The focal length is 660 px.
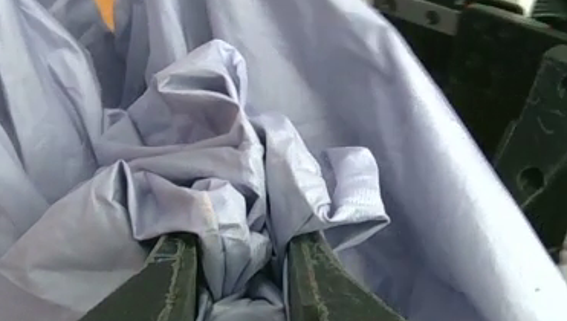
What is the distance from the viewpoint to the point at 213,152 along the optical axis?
132 millimetres

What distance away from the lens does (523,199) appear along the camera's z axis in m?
0.225

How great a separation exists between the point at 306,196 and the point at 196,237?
2.2cm

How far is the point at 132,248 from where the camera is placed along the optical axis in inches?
5.12

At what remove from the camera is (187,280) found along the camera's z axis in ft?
0.348

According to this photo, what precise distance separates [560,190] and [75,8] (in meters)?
0.173

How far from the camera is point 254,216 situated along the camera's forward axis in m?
0.126

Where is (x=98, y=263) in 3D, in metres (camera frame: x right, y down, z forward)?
(-0.038, 0.021, 0.135)

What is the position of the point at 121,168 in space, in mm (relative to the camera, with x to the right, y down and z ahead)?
(-34, 2, 136)

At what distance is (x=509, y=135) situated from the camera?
0.751 feet

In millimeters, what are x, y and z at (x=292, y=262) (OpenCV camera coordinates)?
(1, 18, 117)

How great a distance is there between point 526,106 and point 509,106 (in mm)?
14

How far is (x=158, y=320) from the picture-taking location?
0.289ft

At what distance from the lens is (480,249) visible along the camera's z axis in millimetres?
147

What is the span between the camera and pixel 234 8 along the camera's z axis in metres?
0.184

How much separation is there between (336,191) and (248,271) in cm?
2.6
